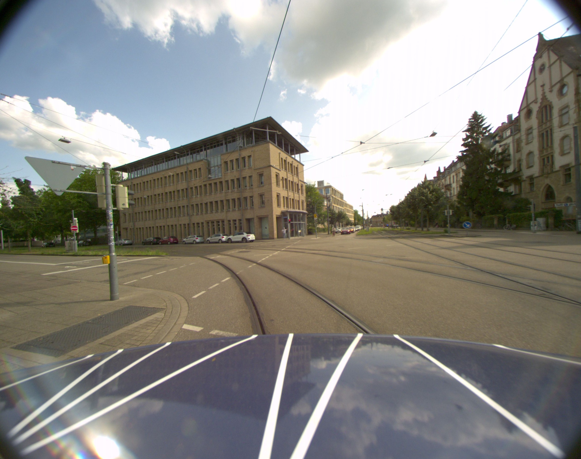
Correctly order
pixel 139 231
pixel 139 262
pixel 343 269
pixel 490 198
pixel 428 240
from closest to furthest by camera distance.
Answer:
pixel 343 269 → pixel 139 262 → pixel 428 240 → pixel 490 198 → pixel 139 231

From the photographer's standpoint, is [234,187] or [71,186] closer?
[71,186]

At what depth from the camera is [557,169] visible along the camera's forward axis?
25685 mm

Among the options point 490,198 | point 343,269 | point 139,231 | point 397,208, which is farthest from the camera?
point 397,208

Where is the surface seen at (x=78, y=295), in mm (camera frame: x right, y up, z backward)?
(-6484, -1921, -6193)

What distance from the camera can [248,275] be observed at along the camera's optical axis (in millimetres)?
7657

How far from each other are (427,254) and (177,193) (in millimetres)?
42995

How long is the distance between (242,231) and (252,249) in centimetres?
1735

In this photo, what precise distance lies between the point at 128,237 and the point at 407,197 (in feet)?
208

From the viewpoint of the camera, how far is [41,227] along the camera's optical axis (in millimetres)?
64409

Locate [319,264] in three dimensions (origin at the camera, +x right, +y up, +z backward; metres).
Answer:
(1.24, -1.46, -9.03)

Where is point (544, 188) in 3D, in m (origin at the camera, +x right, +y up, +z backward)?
(34.54, 5.97, -27.91)

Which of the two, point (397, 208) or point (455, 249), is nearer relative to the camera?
point (455, 249)

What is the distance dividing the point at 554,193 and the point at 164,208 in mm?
62067

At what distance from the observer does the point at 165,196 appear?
1657 inches

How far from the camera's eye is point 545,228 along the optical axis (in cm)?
2216

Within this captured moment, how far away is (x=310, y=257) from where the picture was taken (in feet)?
37.2

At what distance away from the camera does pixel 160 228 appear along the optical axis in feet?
135

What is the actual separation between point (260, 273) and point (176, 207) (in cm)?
3965

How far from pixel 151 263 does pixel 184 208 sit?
31.2 metres

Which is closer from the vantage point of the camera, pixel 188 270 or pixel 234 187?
pixel 188 270

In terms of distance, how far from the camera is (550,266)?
6720mm

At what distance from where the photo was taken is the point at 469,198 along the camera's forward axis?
3467 cm
